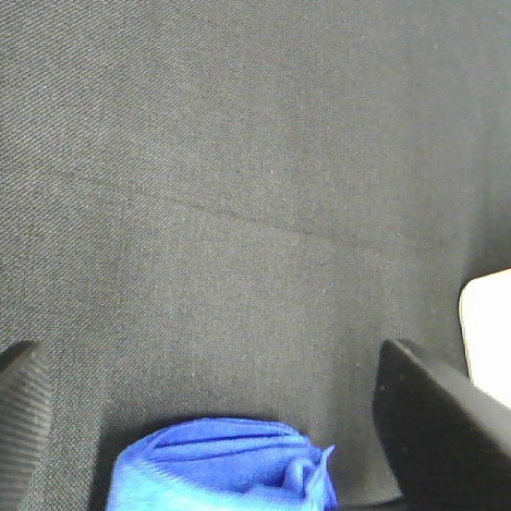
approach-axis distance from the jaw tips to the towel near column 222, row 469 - 4.9 in
